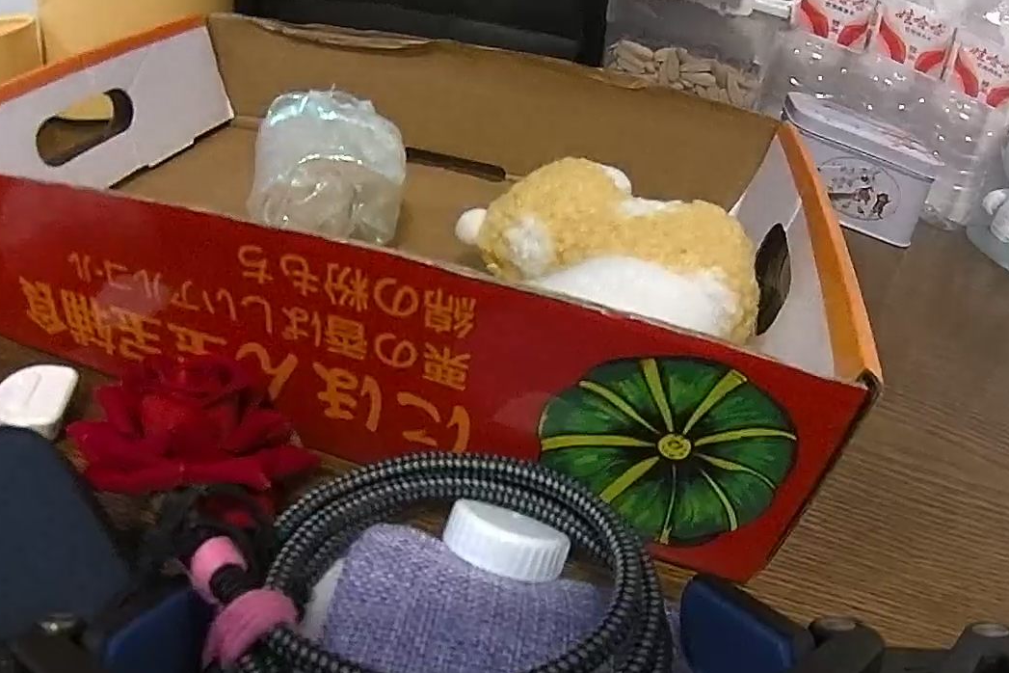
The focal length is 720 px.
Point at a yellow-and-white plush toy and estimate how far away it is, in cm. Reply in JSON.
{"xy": [641, 252], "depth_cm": 20.4}
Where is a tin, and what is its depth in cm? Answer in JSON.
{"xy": [862, 175], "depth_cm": 37.8}
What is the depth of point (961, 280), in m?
0.377
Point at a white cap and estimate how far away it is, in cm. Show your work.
Position in the image: (505, 533)
Endpoints: (445, 523), (565, 563)
Size in the image = sqrt((565 - 445)**2 + (563 - 523)**2) = 126 px
Actual size ~ 2.8 cm
Distance = focal length * actual size / size in the image = 720 * 2.8 / 126 = 16.0 cm
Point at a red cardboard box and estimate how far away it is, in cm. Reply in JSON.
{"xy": [351, 330], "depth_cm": 16.7}
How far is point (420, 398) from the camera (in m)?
0.174
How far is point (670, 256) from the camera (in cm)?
20.0
